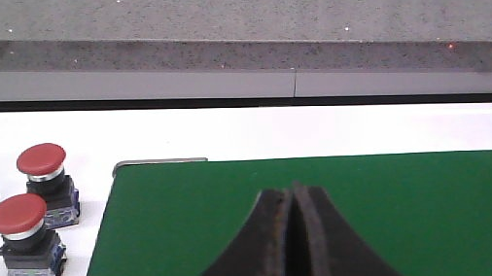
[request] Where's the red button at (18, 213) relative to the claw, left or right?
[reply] left
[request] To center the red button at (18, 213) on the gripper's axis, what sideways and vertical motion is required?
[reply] left 0.196 m, down 0.124 m
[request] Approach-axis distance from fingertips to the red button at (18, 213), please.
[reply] 0.214 m
